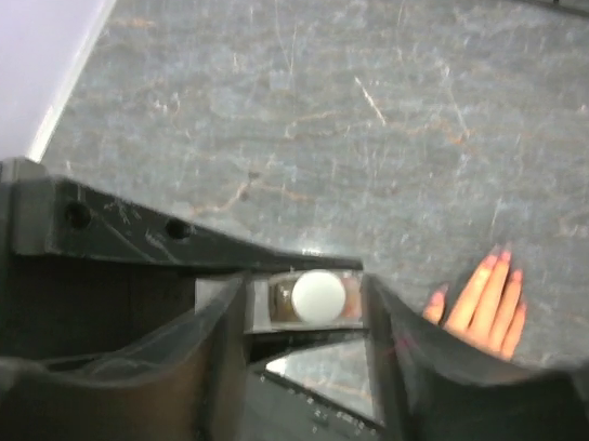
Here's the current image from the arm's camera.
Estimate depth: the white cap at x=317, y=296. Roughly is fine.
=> About 12 cm
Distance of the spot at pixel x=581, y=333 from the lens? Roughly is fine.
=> About 38 cm
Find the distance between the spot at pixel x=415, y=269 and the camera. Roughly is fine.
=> About 43 cm
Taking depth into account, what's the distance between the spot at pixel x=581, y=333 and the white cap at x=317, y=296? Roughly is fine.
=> About 38 cm
